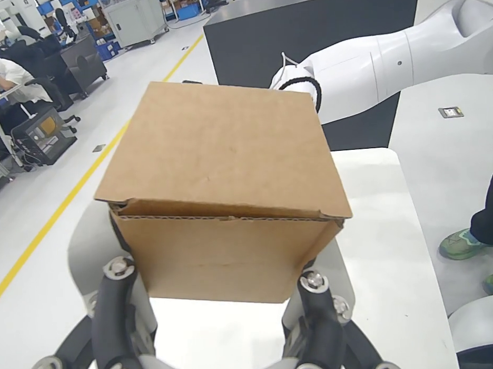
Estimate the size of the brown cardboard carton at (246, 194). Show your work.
Real size ≈ 8.1 cm
Endpoints: (99, 186), (346, 200)
Apparent size = √((346 − 99)² + (200 − 186)²) = 247 px
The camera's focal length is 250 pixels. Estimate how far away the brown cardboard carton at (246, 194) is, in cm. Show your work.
Depth = focal length × real size / apparent size = 250 × 8.1 / 247 = 8.2 cm
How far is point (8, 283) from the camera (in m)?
1.635
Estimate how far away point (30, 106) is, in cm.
268.2
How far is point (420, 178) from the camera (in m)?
1.321
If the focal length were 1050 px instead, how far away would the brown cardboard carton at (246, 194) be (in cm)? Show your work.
Depth = focal length × real size / apparent size = 1050 × 8.1 / 247 = 34.4 cm
